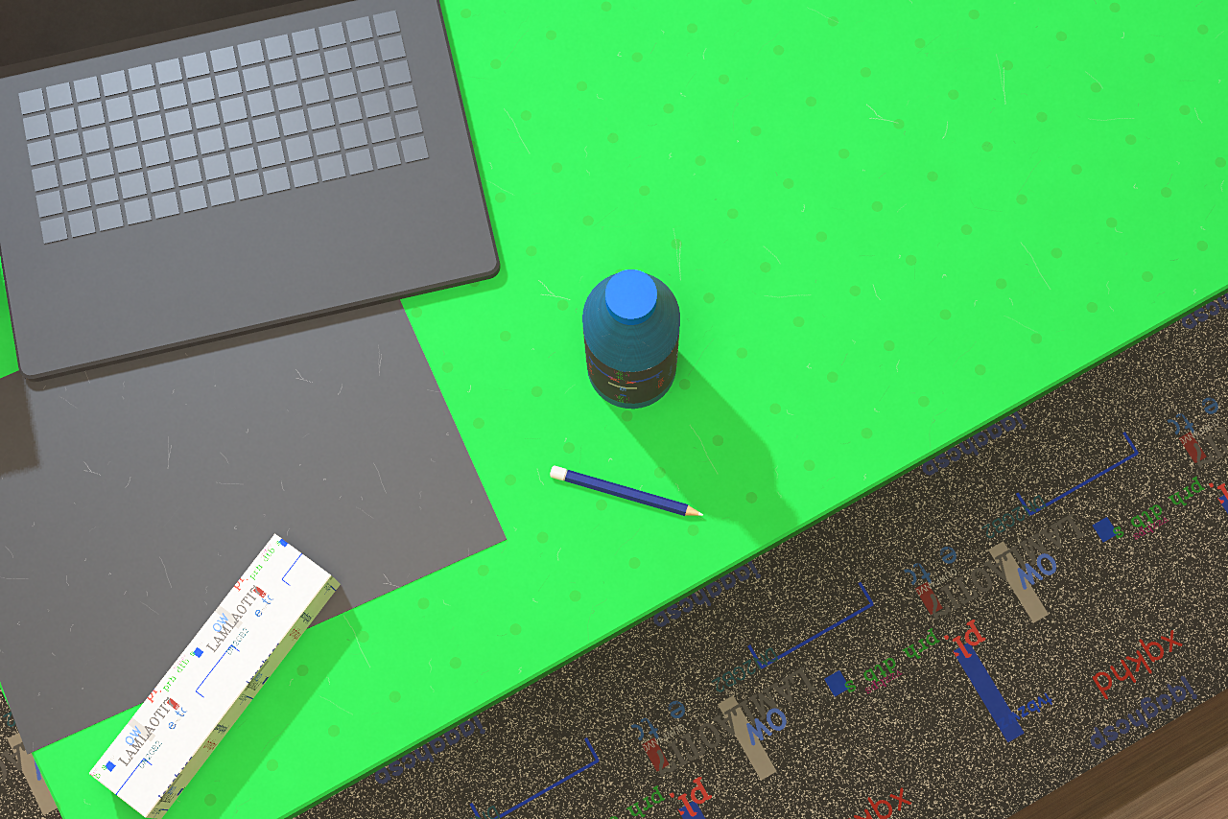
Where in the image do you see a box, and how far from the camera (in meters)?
[215, 679], 1.145 meters

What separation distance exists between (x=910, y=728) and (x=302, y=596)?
987mm

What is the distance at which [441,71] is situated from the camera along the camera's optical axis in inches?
49.92

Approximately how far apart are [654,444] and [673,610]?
81.1cm

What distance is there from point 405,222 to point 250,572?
256mm

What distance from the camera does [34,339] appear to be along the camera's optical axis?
1.226m

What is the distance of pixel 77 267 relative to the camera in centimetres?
123.8

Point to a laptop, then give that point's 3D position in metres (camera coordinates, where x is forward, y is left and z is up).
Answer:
(225, 171), at (1.252, 0.262, 0.161)

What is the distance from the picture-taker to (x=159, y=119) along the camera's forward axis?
1261 millimetres

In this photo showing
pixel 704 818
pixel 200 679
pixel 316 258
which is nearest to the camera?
pixel 200 679

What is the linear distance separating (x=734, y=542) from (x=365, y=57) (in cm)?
41.6

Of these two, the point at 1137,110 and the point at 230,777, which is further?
the point at 1137,110

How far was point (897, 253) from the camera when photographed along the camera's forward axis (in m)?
1.247

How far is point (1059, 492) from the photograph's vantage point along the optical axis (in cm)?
203.0

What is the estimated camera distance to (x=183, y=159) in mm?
1255

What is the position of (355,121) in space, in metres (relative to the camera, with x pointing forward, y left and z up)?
(1.260, 0.176, 0.196)

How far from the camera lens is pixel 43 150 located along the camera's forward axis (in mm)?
1257

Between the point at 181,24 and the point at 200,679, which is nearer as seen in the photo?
the point at 200,679

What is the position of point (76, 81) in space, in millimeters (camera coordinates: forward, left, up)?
(1268, 367, 224)
